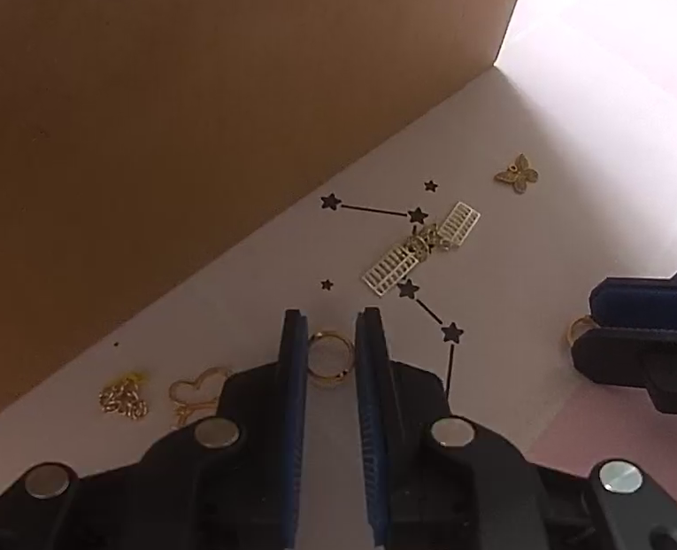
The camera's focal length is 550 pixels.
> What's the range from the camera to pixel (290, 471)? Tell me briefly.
8 centimetres.
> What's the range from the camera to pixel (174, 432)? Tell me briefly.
8 centimetres.
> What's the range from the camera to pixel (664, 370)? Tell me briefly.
11 centimetres.
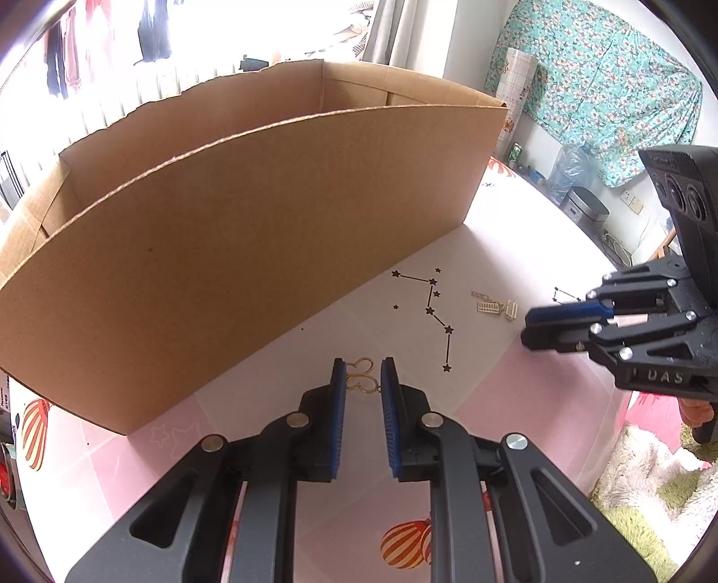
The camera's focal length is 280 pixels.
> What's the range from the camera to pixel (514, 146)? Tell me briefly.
135 centimetres.
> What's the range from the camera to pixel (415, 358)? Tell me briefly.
15 centimetres.
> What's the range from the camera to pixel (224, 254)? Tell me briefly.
8 centimetres.
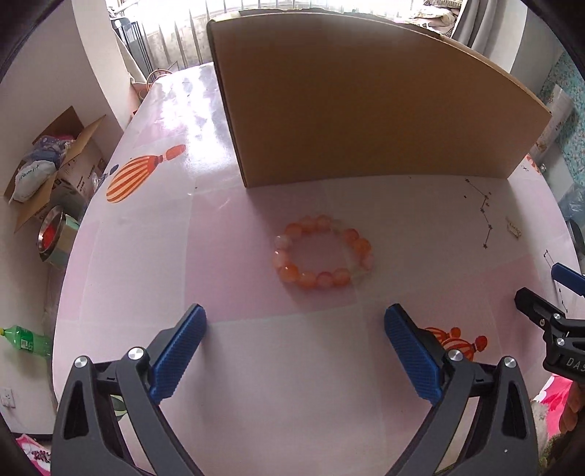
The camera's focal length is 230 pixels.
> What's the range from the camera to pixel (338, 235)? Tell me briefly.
13 centimetres.
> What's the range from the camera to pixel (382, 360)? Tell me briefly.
10 centimetres.
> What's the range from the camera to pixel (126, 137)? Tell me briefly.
21 centimetres.
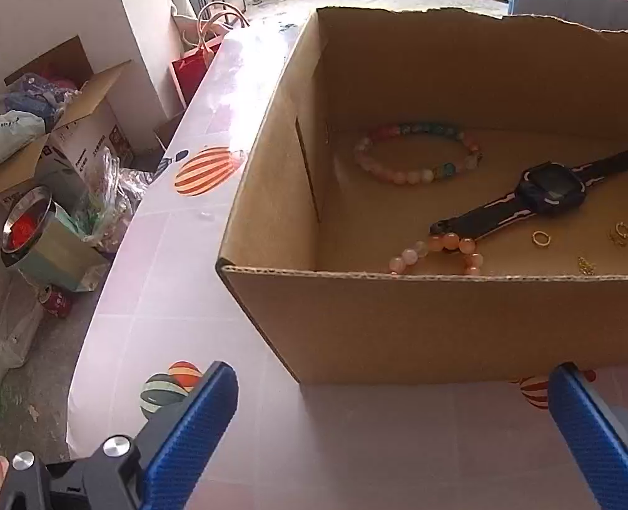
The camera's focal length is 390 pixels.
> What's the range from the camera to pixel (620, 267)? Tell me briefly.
20 centimetres.
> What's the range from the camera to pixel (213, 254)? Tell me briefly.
26 centimetres.
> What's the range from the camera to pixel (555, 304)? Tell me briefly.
10 centimetres.
